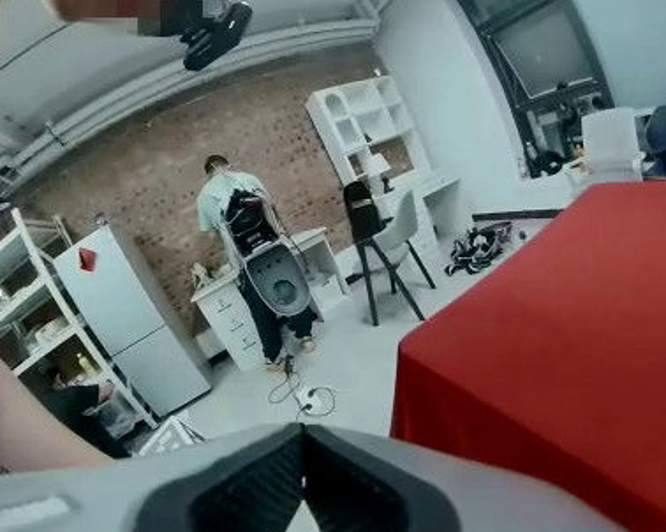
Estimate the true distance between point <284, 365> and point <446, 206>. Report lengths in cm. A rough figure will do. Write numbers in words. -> two hundred forty-one centimetres
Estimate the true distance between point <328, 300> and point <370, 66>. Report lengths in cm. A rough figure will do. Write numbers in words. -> two hundred eighty centimetres
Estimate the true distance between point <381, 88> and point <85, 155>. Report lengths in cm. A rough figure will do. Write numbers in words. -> three hundred four centimetres
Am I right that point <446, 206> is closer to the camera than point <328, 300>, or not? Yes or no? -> no
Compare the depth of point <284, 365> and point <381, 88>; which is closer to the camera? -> point <284, 365>
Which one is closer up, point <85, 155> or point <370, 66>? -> point <85, 155>
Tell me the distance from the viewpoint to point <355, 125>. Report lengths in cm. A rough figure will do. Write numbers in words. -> two hundred forty-eight centimetres
